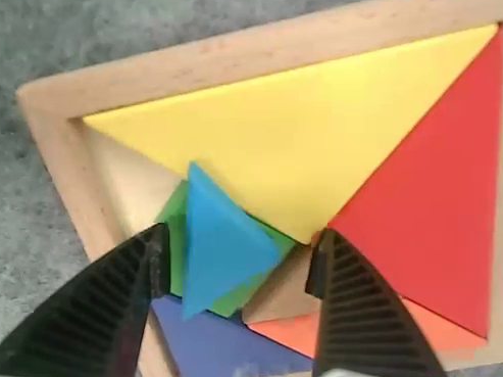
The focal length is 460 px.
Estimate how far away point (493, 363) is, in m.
0.148
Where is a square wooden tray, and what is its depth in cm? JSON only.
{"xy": [178, 73], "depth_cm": 10.8}
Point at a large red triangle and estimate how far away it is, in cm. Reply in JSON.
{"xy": [425, 186], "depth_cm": 11.9}
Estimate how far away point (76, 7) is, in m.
0.109
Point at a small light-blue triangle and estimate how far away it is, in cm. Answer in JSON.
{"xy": [215, 242], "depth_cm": 11.7}
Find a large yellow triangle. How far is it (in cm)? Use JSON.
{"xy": [299, 139], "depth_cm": 11.4}
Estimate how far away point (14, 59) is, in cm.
11.5
